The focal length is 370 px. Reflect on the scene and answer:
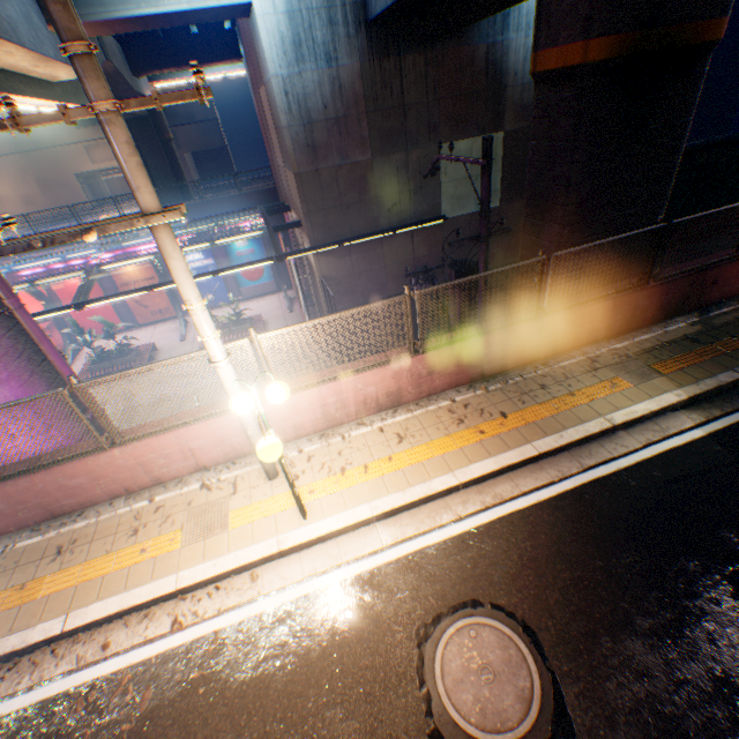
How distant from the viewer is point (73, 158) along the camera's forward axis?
120ft

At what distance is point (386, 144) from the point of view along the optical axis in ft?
48.5

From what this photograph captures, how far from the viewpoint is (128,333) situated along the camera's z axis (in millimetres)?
26625

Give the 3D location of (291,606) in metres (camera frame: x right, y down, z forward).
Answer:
(-0.98, 3.00, 4.67)

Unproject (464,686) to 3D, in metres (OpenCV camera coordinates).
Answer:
(0.98, 3.27, 3.81)

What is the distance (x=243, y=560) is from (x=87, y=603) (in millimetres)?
2057

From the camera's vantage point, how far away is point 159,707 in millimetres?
4027

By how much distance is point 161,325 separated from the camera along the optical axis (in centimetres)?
2697

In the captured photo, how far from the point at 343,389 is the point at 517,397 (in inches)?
127

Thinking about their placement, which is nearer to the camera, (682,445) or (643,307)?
(682,445)

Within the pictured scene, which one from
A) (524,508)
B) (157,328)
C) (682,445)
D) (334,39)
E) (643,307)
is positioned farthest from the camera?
(157,328)

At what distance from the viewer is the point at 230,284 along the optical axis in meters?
27.3

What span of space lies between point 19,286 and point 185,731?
58.2ft

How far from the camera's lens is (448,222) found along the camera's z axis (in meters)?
17.3

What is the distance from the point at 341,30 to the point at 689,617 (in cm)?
1714

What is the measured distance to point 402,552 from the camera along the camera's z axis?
5.02 meters

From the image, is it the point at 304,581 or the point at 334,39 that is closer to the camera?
the point at 304,581

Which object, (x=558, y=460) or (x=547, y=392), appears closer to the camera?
(x=558, y=460)

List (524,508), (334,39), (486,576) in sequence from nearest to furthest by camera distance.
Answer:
(486,576) → (524,508) → (334,39)

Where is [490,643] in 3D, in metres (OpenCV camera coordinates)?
(1.33, 3.02, 4.07)

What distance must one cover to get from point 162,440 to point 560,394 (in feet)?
22.6

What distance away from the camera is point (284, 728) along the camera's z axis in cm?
375

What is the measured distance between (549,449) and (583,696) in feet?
9.89
